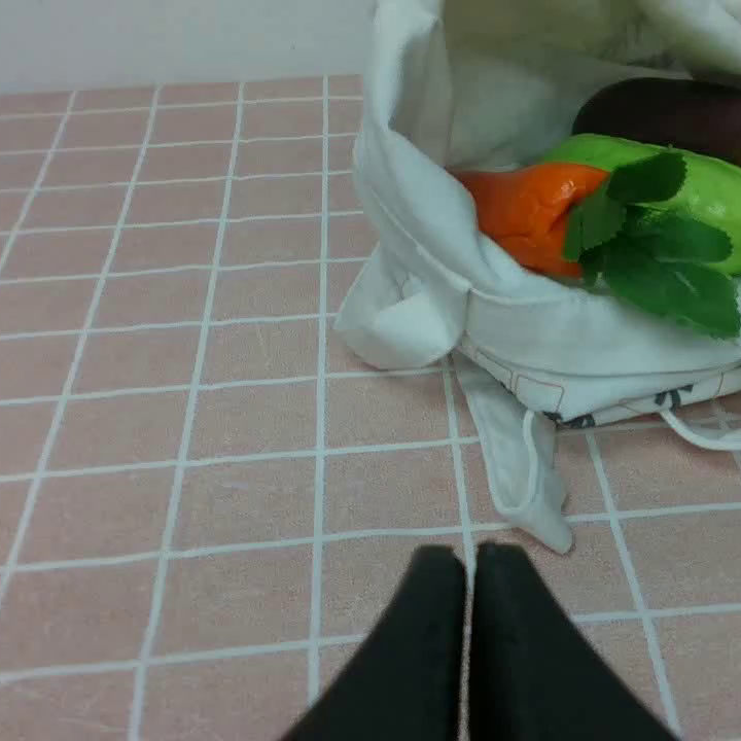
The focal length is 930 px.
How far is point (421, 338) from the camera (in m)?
0.30
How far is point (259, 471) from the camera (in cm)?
30.9
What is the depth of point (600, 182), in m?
0.29
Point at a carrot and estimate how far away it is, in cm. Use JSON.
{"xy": [525, 199], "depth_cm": 30.4}
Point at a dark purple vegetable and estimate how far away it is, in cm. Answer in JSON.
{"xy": [685, 114], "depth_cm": 37.1}
